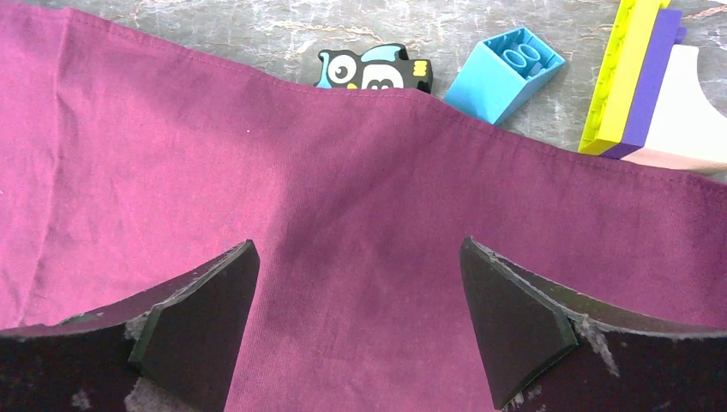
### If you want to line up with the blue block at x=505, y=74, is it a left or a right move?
From what I can see, right.

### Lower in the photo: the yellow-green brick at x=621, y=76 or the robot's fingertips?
In the photo, the robot's fingertips appear lower than the yellow-green brick at x=621, y=76.

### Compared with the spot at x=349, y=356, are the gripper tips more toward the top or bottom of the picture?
The gripper tips are closer to the top edge than the spot at x=349, y=356.

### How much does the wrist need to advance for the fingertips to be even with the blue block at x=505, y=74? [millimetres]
The blue block at x=505, y=74: 81 mm.

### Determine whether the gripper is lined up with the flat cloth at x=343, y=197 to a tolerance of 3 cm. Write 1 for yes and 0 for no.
1

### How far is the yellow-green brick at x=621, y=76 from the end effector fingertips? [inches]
5.7 in, roughly.

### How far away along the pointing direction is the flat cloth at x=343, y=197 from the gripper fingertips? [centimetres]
It's 4.1 cm.

